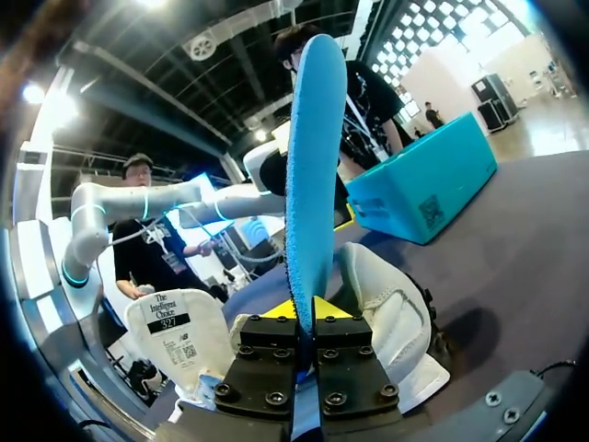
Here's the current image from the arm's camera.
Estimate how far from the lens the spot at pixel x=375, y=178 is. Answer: ~12 in.
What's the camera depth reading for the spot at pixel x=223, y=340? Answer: ~5 in.
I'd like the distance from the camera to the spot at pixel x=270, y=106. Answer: ~226 in.
